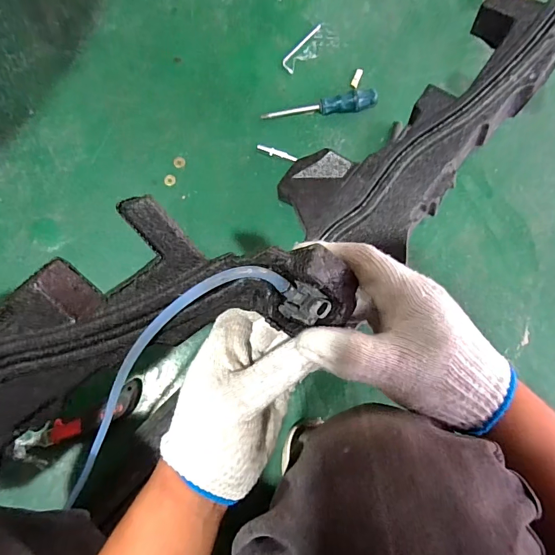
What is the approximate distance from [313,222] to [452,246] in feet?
0.836

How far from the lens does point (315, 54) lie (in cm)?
70.0

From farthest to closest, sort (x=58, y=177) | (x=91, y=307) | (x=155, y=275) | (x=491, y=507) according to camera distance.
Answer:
(x=58, y=177) > (x=91, y=307) > (x=155, y=275) > (x=491, y=507)

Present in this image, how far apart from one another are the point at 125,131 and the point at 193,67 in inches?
6.21

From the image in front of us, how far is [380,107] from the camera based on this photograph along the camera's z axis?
70.3 cm

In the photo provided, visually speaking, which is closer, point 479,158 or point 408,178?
point 408,178

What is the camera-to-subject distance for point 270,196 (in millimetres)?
659

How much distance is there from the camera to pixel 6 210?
2.009ft

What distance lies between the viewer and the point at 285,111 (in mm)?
677

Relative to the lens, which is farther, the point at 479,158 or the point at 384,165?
the point at 479,158

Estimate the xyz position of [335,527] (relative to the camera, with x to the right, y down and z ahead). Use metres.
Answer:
(0.026, 0.113, 0.180)

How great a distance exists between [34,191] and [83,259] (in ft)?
0.428

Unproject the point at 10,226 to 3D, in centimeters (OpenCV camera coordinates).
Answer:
(-40.8, -7.7, 61.0)

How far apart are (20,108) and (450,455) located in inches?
29.72

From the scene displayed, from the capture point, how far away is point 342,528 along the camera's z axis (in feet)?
0.584

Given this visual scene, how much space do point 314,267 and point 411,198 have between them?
32.0 cm

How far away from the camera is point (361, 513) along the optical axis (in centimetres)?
18.0

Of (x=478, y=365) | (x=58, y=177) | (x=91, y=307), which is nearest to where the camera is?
(x=478, y=365)

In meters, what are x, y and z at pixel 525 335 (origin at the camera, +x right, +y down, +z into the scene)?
(0.409, 0.096, 0.659)

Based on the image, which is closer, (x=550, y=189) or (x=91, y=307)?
(x=91, y=307)

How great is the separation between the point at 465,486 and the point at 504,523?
0.068ft

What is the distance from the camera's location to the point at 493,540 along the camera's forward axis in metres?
0.177

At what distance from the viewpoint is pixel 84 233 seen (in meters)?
0.628
